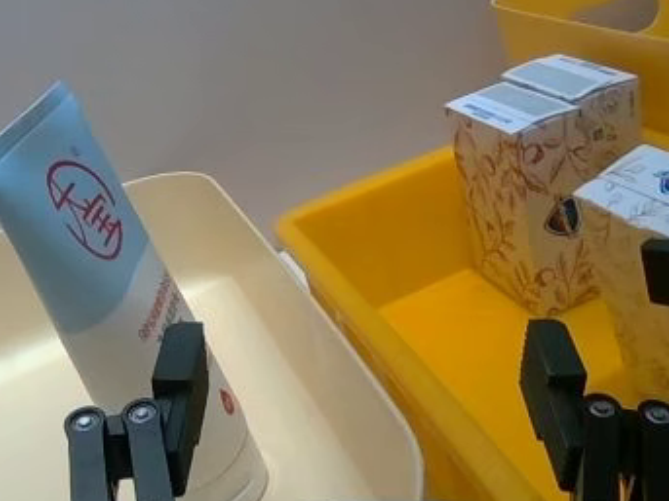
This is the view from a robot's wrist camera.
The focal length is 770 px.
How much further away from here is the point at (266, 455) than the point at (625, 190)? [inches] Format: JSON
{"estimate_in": 3.5}
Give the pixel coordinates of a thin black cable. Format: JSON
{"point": null}
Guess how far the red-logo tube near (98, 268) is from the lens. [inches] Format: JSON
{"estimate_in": 10.0}
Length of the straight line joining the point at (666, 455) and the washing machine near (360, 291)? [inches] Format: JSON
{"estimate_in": null}
